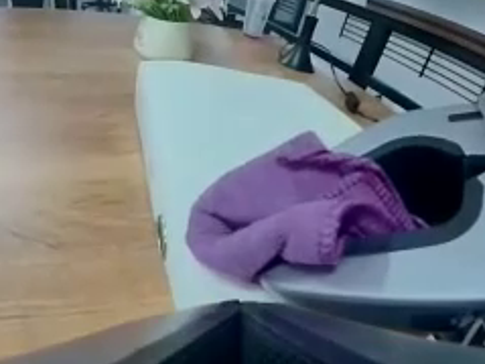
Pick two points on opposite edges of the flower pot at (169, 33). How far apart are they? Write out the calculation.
Real span ≈ 10.9 cm
Edge pixels: (134, 37), (191, 37)
Apparent span = 191 − 134 = 57 px
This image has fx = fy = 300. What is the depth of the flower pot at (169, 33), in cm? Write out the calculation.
Distance from the camera = focal length × real span / apparent span = 300 × 10.9 / 57 = 57.4 cm
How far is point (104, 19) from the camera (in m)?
0.762
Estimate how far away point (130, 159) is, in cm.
28.9
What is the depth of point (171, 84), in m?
0.320
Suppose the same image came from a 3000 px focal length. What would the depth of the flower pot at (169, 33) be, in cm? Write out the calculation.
Distance from the camera = focal length × real span / apparent span = 3000 × 10.9 / 57 = 573.7 cm
